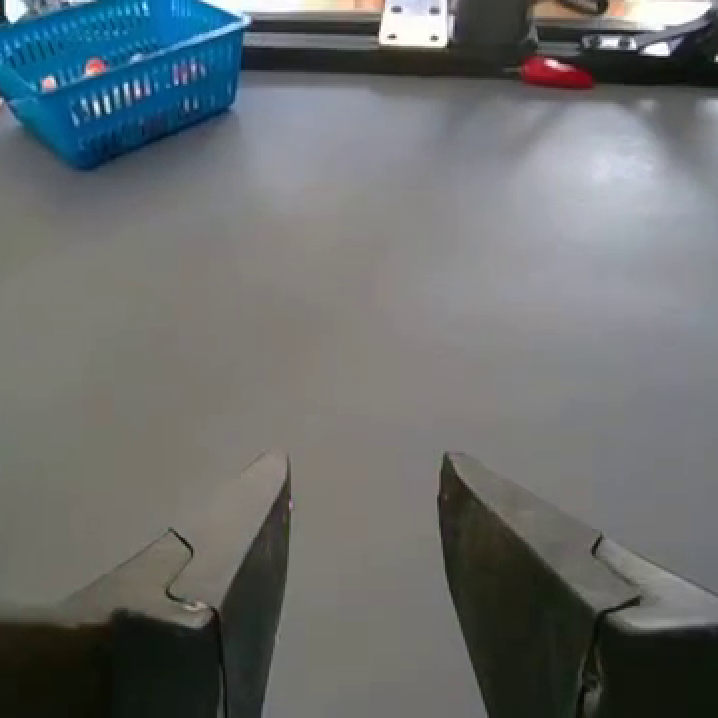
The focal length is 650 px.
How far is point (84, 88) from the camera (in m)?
0.37
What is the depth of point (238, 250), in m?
0.35
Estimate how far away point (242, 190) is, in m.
0.39
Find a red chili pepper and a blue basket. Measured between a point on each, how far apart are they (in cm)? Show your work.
Red chili pepper: pixel (541, 70), depth: about 45.7 cm
Blue basket: pixel (134, 82), depth: about 38.9 cm
Offset in the image plane: about 27.4 cm
Depth offset = 45.7 - 38.9 = 6.8 cm
Straight-line distance = sqrt(offset in the image plane^2 + depth offset^2) = sqrt(27.4^2 + 6.8^2) = 28.2 cm
